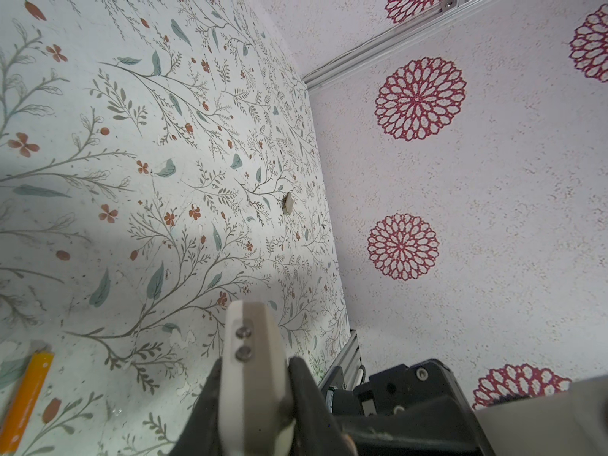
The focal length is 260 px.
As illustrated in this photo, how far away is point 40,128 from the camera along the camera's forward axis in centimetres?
14.1

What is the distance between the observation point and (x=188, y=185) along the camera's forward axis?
25.8 cm

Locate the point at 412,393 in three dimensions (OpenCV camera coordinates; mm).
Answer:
(62, 92, 166)

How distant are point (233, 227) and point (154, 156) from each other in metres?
0.128

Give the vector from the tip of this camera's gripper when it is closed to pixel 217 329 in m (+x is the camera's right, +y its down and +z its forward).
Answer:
(-0.076, 0.052, 0.169)

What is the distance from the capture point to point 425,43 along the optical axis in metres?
0.755

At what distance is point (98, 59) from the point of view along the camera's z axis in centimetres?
18.6

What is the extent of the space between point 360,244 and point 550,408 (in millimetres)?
656

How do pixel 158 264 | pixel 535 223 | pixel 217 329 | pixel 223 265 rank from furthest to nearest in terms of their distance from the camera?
pixel 535 223, pixel 223 265, pixel 217 329, pixel 158 264

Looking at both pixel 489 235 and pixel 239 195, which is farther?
pixel 489 235

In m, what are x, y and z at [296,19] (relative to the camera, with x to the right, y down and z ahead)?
(-0.024, -0.487, 0.640)

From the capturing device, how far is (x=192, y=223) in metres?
0.255

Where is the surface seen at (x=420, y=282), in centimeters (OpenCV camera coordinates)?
(29.5, 13.5, 73.8)

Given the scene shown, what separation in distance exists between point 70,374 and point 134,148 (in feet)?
0.551

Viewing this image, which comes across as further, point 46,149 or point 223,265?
point 223,265

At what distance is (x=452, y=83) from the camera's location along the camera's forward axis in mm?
731

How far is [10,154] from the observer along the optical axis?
0.124m

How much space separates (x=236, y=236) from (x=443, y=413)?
25.3 cm

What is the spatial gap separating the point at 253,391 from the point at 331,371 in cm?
53.3

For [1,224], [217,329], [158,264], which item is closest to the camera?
[1,224]

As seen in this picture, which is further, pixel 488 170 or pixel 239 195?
pixel 488 170

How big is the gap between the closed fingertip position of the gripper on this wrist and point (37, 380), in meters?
0.132

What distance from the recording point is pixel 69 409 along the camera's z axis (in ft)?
0.438

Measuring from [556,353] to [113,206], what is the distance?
855mm

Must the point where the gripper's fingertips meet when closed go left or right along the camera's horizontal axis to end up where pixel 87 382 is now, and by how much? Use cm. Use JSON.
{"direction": "left", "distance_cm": 12.2}

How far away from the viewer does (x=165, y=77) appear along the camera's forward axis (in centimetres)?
25.5

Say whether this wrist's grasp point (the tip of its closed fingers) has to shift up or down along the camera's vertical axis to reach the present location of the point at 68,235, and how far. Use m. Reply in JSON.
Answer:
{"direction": "up", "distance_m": 0.045}
